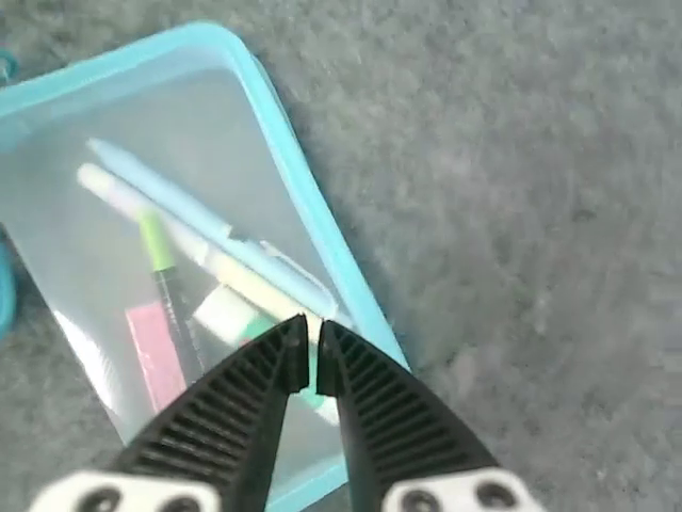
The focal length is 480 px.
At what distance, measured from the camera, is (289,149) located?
23.4 cm

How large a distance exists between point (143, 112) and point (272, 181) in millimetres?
67

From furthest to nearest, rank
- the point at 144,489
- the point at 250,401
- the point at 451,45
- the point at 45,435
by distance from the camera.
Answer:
the point at 451,45, the point at 45,435, the point at 250,401, the point at 144,489

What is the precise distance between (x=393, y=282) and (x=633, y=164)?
147 millimetres

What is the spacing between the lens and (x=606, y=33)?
0.261m

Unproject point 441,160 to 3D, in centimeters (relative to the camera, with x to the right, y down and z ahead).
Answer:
(4.7, -4.9, 24.8)

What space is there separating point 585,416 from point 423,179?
0.497 ft

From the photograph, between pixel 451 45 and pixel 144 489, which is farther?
pixel 451 45

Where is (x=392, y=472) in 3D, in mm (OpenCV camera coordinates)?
(7, 37, 82)

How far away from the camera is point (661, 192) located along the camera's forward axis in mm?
264

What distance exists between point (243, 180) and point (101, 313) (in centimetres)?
8.9

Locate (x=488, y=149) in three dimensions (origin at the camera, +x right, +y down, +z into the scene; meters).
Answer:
(0.072, -0.056, 0.251)

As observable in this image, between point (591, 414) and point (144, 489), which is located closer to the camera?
point (144, 489)

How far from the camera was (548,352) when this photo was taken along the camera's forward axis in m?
0.253

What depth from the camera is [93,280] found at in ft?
0.729

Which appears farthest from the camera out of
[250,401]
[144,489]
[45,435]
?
[45,435]

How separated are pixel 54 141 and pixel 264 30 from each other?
11.1 cm

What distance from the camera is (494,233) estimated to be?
9.87 inches

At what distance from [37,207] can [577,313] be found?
0.887 ft

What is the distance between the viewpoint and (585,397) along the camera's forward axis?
255 mm

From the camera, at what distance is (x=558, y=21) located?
258 millimetres

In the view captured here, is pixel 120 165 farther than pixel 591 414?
No

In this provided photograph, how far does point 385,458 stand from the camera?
0.086m
